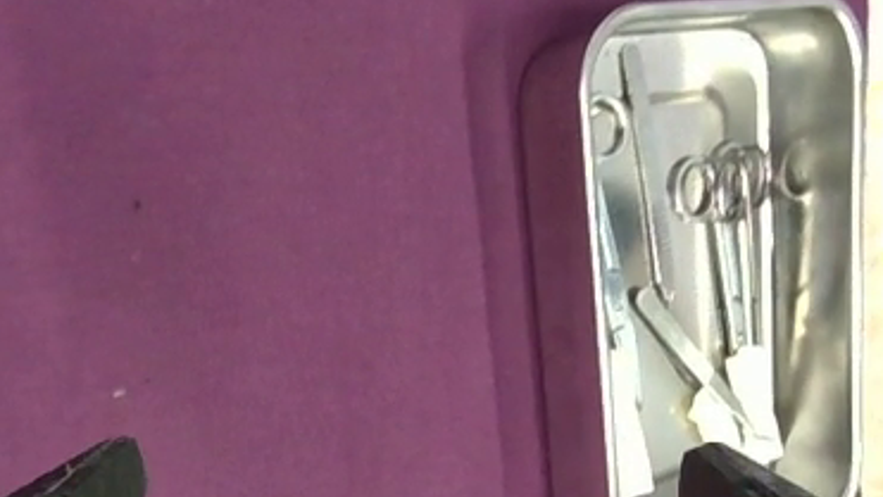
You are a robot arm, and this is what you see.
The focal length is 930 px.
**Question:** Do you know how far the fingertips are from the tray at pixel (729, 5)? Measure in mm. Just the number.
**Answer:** 273

